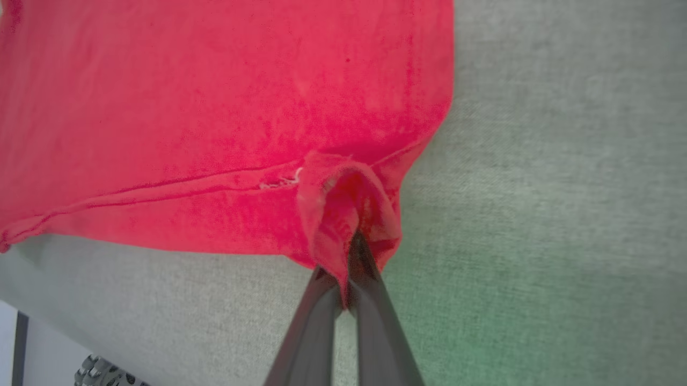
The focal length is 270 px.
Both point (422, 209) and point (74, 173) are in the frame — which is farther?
point (74, 173)

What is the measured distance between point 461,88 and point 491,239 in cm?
6.6

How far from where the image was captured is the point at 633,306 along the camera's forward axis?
0.092 meters

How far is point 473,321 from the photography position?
10.9 cm

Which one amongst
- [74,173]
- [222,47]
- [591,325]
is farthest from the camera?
[74,173]

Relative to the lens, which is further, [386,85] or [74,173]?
[74,173]

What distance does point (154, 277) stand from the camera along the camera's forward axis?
0.532 feet

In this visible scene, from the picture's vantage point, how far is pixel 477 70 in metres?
0.112

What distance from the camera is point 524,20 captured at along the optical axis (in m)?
0.109

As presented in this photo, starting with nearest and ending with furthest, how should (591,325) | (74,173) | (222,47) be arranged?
(591,325), (222,47), (74,173)

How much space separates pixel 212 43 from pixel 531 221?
6.97 inches

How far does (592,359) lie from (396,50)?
0.143 m

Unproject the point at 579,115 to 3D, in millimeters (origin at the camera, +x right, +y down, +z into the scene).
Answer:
(92, -39, 100)

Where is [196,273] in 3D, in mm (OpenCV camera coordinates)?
(-85, 34, 149)

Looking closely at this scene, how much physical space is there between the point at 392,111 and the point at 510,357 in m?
0.111

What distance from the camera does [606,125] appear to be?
97 millimetres

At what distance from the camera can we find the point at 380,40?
10.6 centimetres

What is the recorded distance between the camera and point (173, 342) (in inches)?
6.32

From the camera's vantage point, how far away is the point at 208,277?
147mm

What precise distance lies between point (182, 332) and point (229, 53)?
162 millimetres

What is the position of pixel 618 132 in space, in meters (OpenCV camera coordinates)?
(0.103, -0.031, 0.096)

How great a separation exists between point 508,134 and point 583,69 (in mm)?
38

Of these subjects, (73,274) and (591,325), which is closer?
(591,325)
